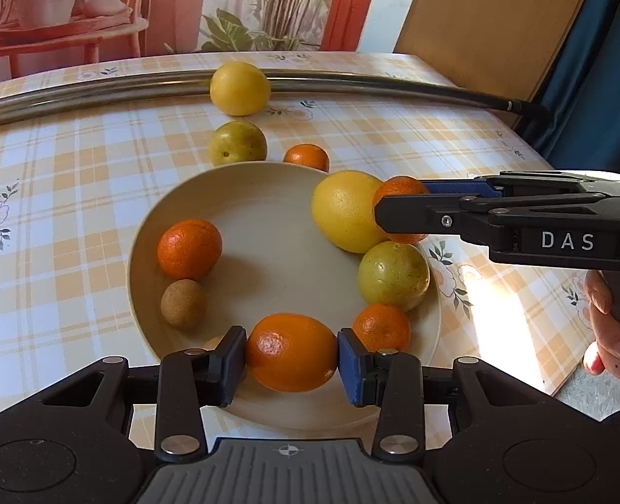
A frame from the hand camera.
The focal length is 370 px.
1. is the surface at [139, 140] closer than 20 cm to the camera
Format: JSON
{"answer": false}
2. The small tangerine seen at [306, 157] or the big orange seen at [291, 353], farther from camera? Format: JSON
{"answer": "small tangerine"}
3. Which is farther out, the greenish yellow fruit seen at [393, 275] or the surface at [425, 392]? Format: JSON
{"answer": "greenish yellow fruit seen at [393, 275]"}
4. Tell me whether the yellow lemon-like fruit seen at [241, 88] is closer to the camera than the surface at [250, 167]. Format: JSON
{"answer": false}
